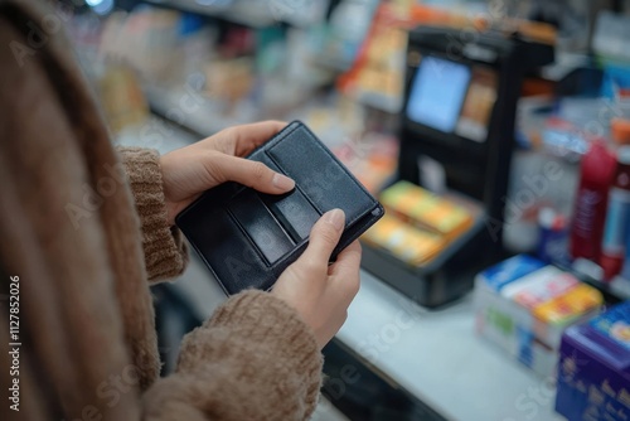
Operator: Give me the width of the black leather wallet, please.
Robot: The true width of the black leather wallet is 8.0 cm.
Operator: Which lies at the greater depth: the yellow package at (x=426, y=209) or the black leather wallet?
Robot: Of the pair the yellow package at (x=426, y=209) and the black leather wallet, the one farther out is the yellow package.
